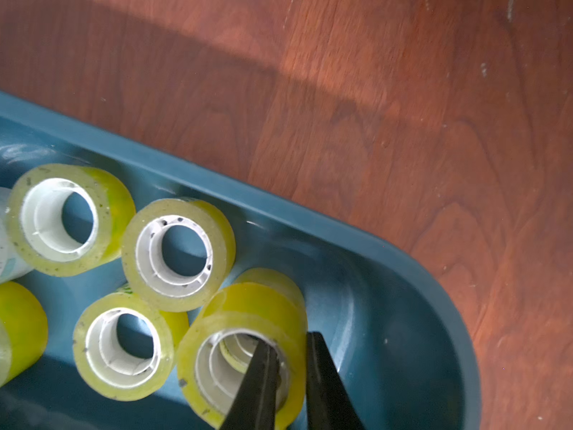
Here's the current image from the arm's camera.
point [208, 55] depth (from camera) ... 4.8 inches
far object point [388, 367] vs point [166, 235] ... Point [166, 235]
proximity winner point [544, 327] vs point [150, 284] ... Point [150, 284]
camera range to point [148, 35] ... 4.8 inches
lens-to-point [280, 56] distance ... 4.8 inches
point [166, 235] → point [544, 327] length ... 8.6 inches
